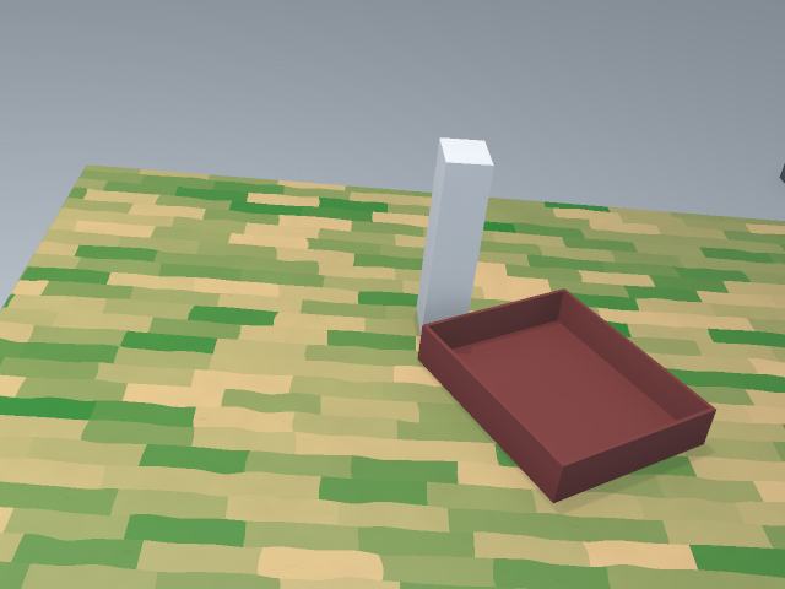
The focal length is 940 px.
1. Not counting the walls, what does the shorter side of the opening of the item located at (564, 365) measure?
About 146mm
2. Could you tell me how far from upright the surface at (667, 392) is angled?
About 0 degrees
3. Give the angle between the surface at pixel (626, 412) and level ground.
About 0 degrees
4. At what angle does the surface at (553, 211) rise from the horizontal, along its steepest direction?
About 0 degrees
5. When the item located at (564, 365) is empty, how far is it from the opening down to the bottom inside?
About 32mm
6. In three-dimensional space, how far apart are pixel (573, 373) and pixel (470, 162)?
About 204mm
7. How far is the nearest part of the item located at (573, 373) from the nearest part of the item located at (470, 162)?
About 7mm
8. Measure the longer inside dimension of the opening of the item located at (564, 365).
About 178mm
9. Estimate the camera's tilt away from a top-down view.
About 58 degrees
